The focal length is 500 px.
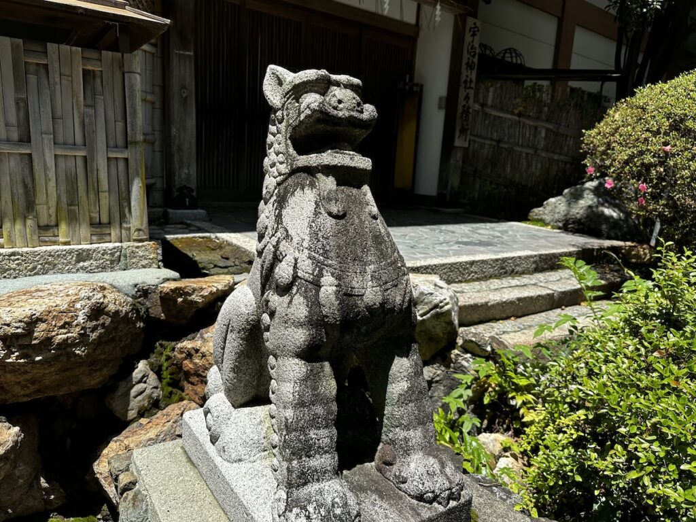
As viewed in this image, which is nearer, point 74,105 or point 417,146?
point 74,105

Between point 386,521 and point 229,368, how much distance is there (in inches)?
36.7

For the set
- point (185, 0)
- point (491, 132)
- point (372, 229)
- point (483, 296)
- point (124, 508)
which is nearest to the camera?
point (372, 229)

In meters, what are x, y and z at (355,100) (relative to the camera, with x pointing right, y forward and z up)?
(0.03, 2.05, 0.65)

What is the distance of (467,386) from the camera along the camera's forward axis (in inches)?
164

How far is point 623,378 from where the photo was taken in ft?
8.68

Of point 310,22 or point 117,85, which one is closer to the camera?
point 117,85

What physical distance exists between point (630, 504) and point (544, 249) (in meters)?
4.28

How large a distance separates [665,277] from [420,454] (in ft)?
7.19

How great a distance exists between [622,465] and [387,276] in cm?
168

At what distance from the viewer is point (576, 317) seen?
544 centimetres

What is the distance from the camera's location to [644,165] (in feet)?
19.1

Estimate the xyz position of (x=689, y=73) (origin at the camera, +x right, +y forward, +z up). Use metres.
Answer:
(4.19, 6.18, 2.30)

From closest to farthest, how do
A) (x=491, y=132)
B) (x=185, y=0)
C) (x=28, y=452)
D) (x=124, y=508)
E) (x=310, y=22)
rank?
(x=124, y=508)
(x=28, y=452)
(x=185, y=0)
(x=310, y=22)
(x=491, y=132)

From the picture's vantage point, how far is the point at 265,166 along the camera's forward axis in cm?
227

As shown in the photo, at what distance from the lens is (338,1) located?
8.34m

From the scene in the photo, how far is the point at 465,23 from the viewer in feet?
30.7

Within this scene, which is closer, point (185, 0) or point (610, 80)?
point (185, 0)

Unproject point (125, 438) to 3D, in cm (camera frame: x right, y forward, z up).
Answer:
(-167, 379, -134)

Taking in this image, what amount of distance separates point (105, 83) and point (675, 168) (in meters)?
5.78

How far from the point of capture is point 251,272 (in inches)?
88.9

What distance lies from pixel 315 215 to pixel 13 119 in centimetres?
307

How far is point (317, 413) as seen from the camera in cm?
191
